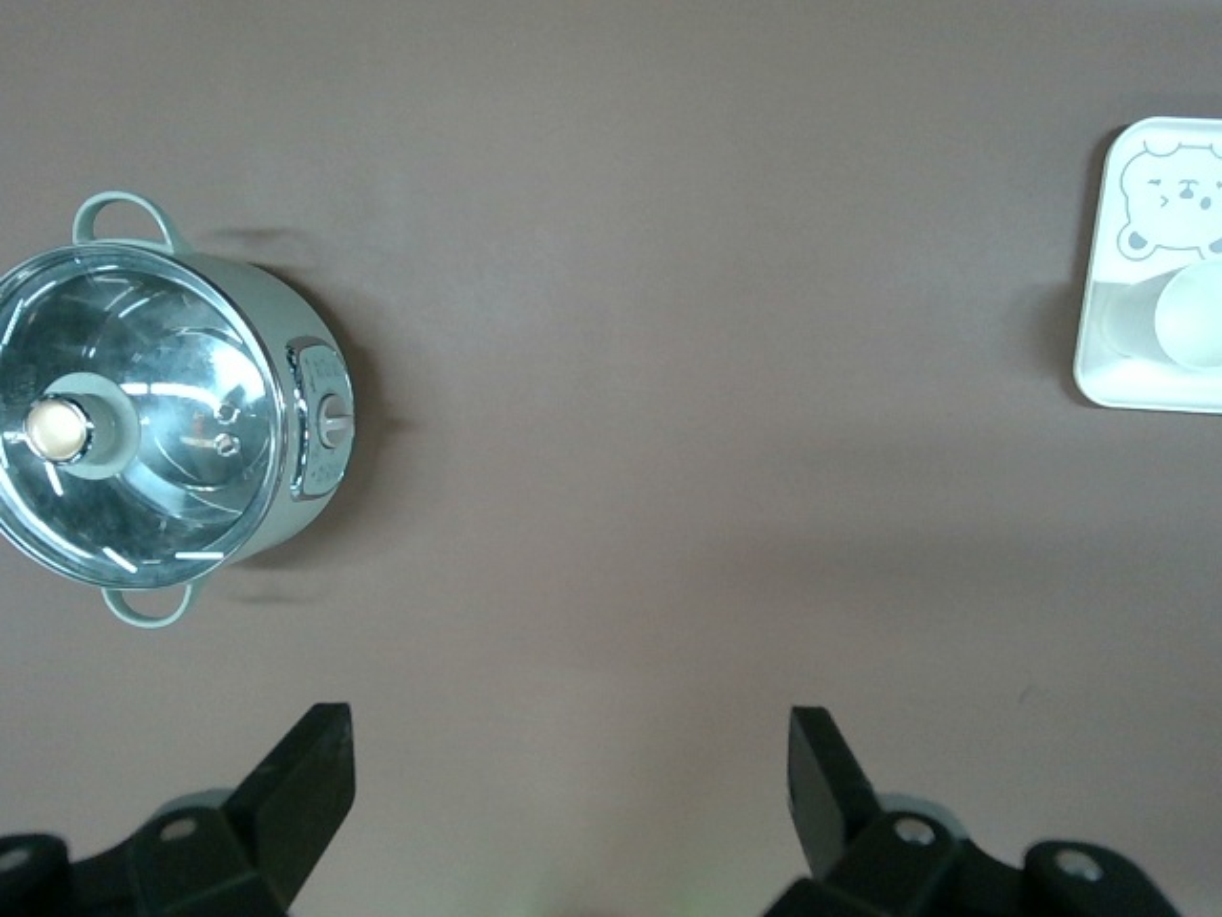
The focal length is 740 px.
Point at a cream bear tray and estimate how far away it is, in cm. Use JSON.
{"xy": [1152, 306], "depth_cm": 51.2}
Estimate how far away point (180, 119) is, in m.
0.606
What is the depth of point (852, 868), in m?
0.097
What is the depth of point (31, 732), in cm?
69.9
